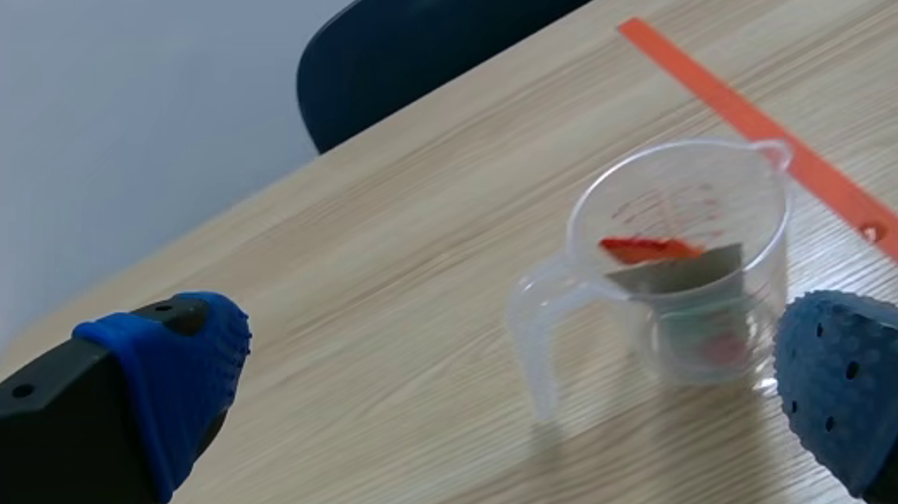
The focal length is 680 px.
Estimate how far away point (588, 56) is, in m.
0.553
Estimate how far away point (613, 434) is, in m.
0.329
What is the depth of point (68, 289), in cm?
70.8
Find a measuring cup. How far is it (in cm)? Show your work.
Pixel: (707, 194)
Endpoints: (632, 156), (679, 381)
Apparent size = √((679 - 632)² + (381 - 156)²) = 230 px
Physical size ≈ 10.8 cm
Distance from the camera = focal length · physical size / apparent size = 680 · 10.8 / 230 = 31.9 cm
